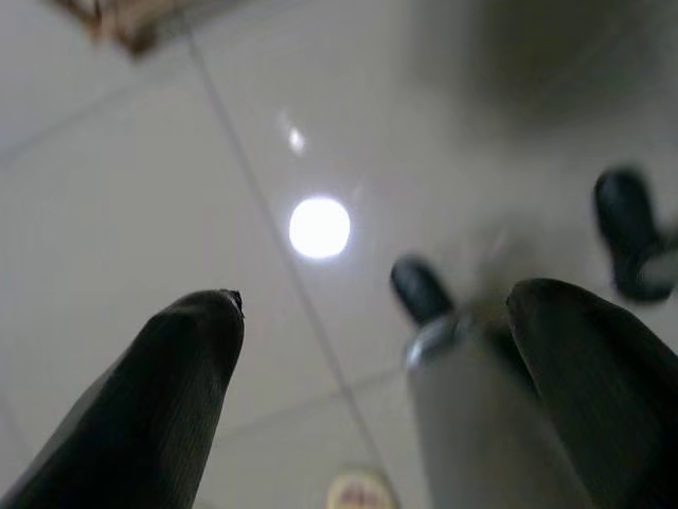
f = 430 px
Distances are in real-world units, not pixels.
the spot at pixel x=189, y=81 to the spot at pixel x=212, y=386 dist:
69 centimeters.
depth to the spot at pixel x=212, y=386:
8 centimeters.
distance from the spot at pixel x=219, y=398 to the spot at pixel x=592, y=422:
7 centimeters.
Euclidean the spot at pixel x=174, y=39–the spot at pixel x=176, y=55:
2 centimeters.
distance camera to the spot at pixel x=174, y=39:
65 centimeters.
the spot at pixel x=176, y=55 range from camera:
66 centimeters.
